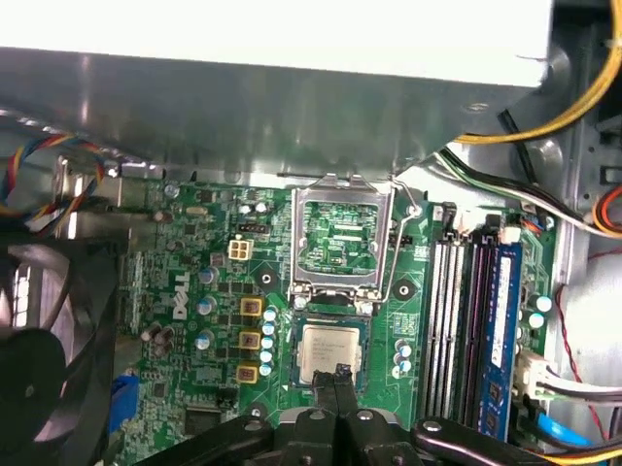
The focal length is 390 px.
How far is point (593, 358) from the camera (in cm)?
22.1
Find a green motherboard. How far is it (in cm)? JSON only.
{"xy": [236, 351], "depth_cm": 21.1}
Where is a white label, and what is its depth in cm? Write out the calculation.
Position in the image: (506, 262)
Edge pixels: (495, 365), (506, 257)
Apparent span = √((506 - 495)² + (365 - 257)²) = 109 px
Physical span ≈ 5.3 cm
Distance = focal length · physical span / apparent span = 390 · 5.3 / 109 = 19.0 cm
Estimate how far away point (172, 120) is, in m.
0.115
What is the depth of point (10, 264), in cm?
11.7
